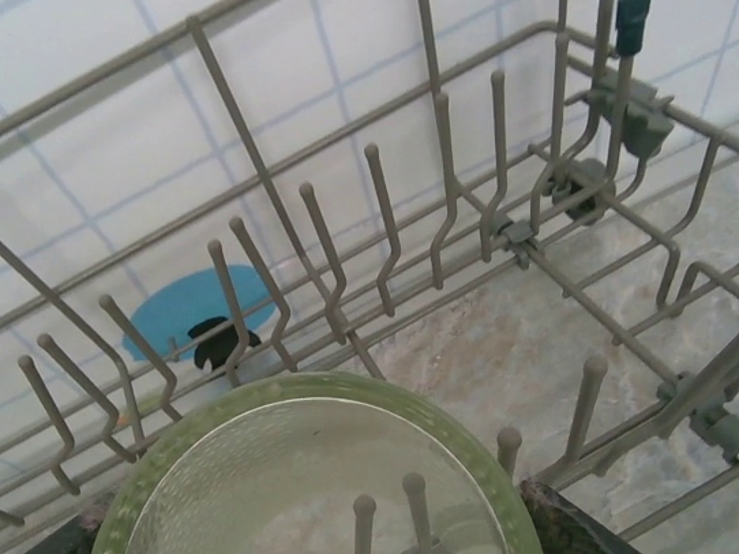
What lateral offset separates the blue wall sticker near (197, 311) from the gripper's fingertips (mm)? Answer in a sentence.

Laterally, the blue wall sticker near (197, 311) lies away from the gripper tips by 71mm left.

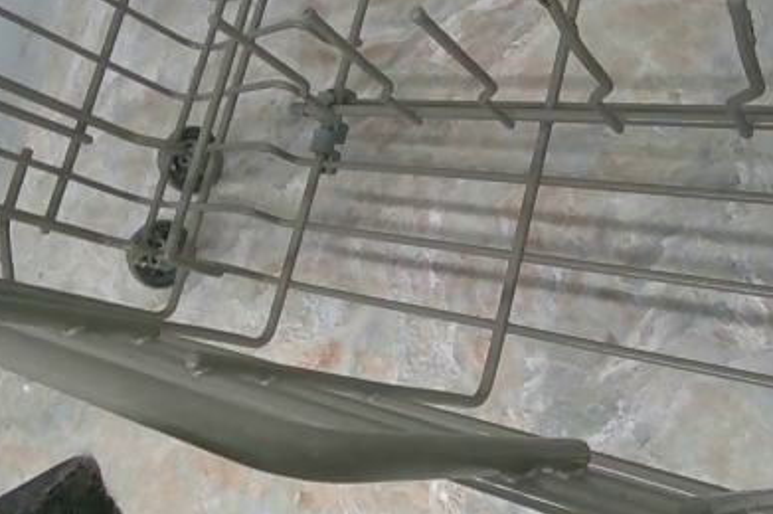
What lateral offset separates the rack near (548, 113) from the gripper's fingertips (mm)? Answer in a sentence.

Laterally, the rack near (548, 113) lies away from the gripper tips by 25mm right.

